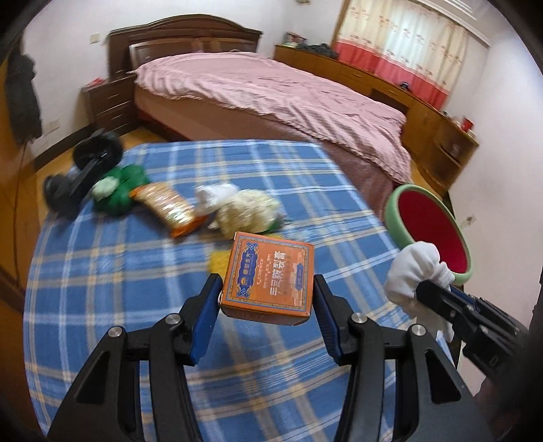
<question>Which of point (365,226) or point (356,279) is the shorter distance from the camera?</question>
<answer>point (356,279)</answer>
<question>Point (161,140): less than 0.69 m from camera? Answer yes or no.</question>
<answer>No.</answer>
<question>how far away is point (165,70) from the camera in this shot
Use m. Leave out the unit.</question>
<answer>1.110</answer>
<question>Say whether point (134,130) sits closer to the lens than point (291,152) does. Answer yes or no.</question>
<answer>No.</answer>
